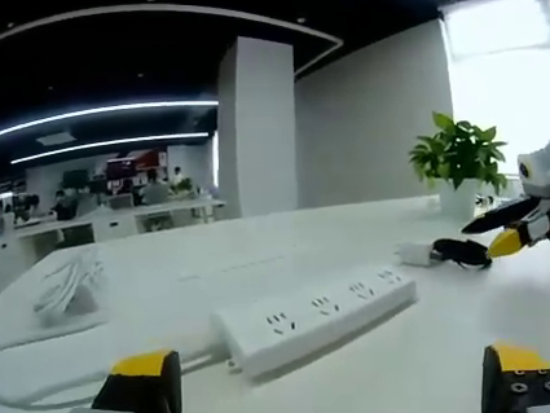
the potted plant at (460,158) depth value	722 millimetres
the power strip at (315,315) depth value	211 millimetres
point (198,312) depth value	285 millimetres
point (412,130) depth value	2337 millimetres
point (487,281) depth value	259 millimetres
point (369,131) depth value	2811 millimetres
